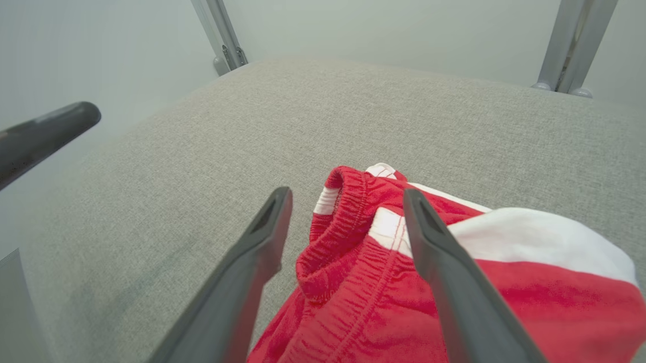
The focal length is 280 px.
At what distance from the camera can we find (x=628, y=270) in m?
0.111

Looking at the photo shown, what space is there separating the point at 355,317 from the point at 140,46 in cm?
97.2

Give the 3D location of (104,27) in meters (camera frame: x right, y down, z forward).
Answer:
(-0.561, -0.398, 0.723)

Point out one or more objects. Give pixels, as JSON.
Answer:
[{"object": "shorts", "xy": [428, 294]}]

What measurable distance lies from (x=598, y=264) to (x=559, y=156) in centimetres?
13.7

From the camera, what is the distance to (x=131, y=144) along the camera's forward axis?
0.394 m

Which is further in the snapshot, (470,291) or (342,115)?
(342,115)

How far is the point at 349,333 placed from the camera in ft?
0.381

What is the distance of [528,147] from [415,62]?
510mm

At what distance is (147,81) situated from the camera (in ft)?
2.789

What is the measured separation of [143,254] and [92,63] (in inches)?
29.45

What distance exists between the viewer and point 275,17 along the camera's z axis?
2.865 feet

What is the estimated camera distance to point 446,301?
69 mm

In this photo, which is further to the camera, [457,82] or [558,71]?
[558,71]

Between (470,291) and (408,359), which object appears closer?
(470,291)

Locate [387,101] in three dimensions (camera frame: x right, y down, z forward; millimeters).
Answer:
(75, -93, 323)

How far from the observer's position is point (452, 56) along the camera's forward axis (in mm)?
600

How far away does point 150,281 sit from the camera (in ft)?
0.757
